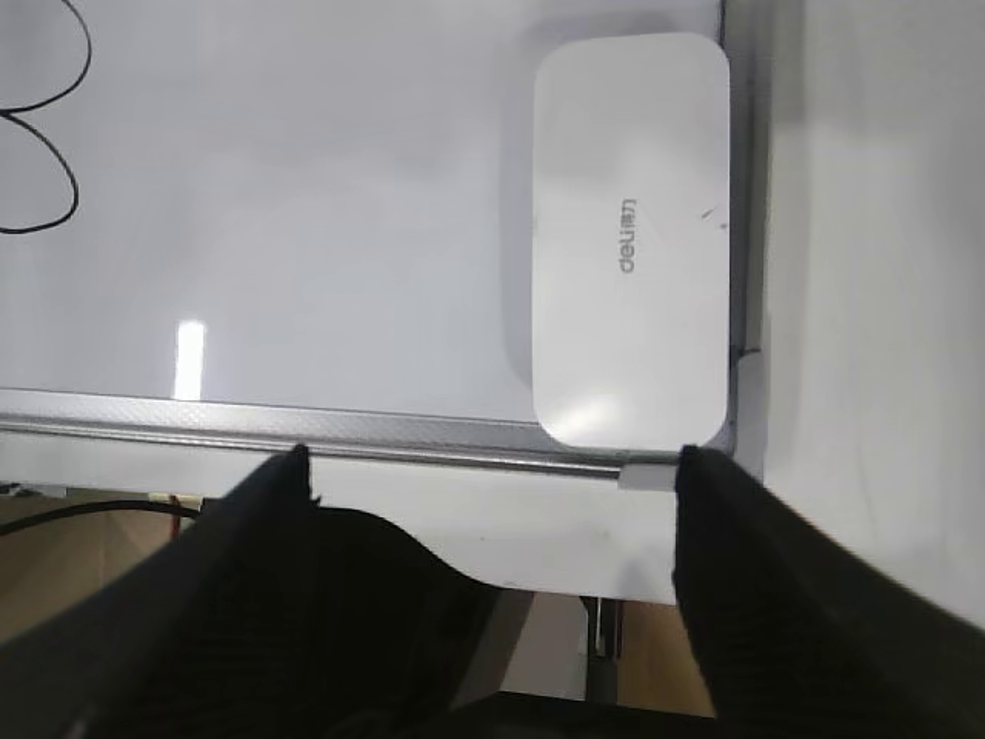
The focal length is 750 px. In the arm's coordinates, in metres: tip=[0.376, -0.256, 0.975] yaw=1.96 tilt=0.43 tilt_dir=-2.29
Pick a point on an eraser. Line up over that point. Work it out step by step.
Eraser: pixel (631, 239)
Where the gripper would land: (559, 402)
Offset right in the picture ~ 0.023 m
Offset up in the picture ~ 0.052 m
Picture right, in the arm's axes = (cos(yaw), sin(yaw)) = (cos(1.96), sin(1.96)) = (-0.379, 0.925)
Picture up, in the arm's axes = (-sin(yaw), cos(yaw)) = (-0.925, -0.379)
Move = offset right * picture right + offset up * picture up = 0.023 * (-0.379, 0.925) + 0.052 * (-0.925, -0.379) = (-0.057, 0.002) m
New position = tip + move = (0.376, -0.256) + (-0.057, 0.002) = (0.319, -0.254) m
Distance to move = sqrt((-0.057)**2 + 0.002**2) = 0.057 m
Lined up before moving (within 0.02 m)? 0.057 >= 0.02, so no
